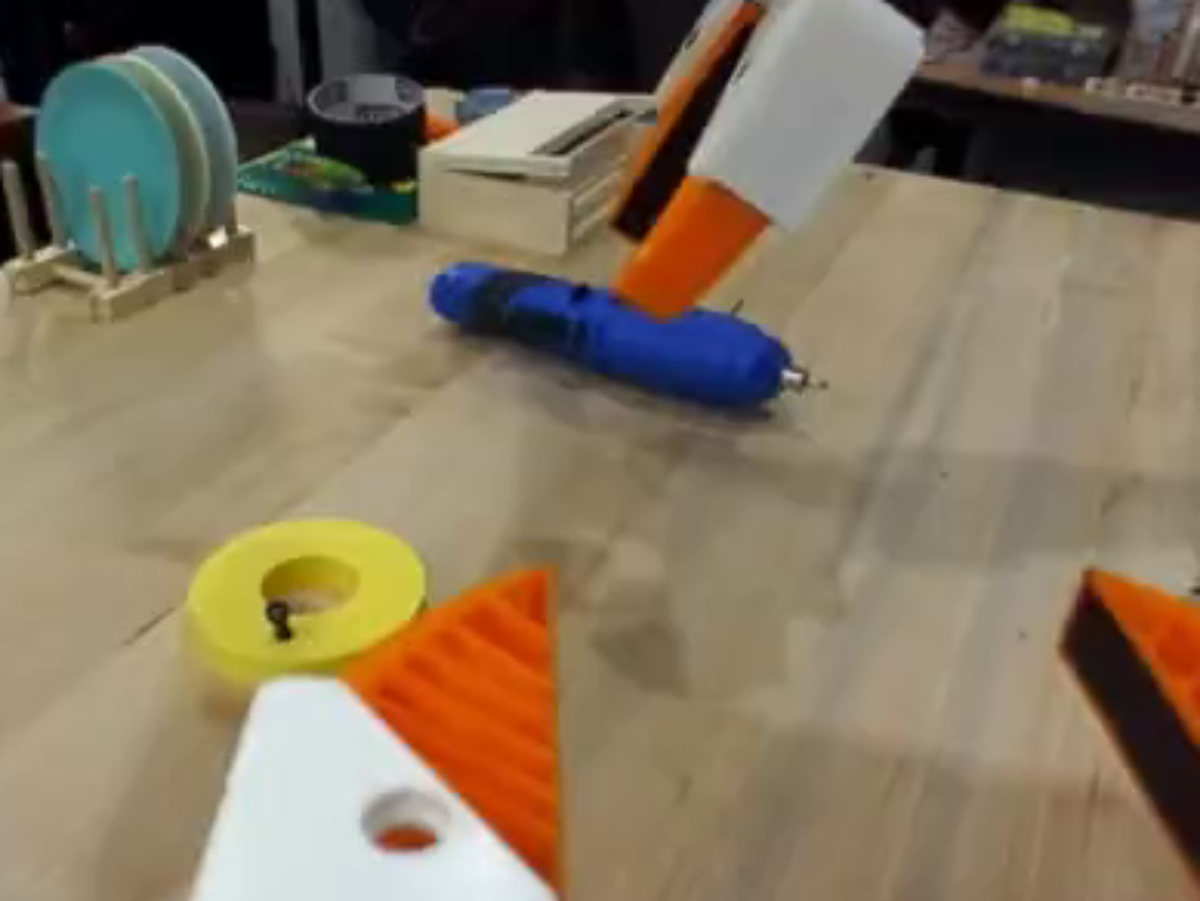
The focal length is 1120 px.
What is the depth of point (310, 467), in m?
0.53
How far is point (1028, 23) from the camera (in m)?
1.57
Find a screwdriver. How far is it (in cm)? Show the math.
Location: (698, 359)
Endpoints: (433, 289), (814, 384)
Size in pixels = √((814 - 433)² + (384 - 289)²) = 393 px
Physical size ≈ 21.7 cm
Depth = focal length × physical size / size in pixels = 1120 × 21.7 / 393 = 61.8 cm
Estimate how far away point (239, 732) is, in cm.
38.2
